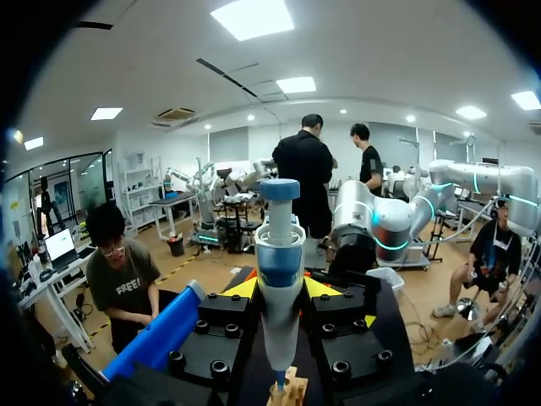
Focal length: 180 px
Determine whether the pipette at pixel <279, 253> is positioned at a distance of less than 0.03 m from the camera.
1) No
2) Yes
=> 1) No
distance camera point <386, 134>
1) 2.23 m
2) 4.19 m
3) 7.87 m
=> 2) 4.19 m
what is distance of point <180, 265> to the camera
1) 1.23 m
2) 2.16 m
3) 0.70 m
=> 2) 2.16 m
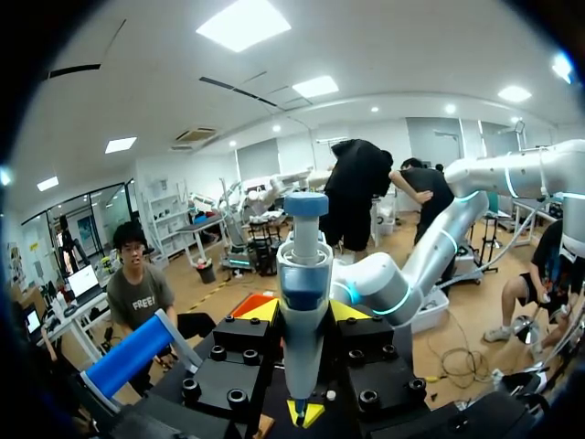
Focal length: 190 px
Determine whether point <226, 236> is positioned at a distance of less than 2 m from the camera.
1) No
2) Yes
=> 1) No
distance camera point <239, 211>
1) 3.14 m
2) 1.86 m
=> 1) 3.14 m
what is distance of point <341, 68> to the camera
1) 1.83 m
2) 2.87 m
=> 1) 1.83 m
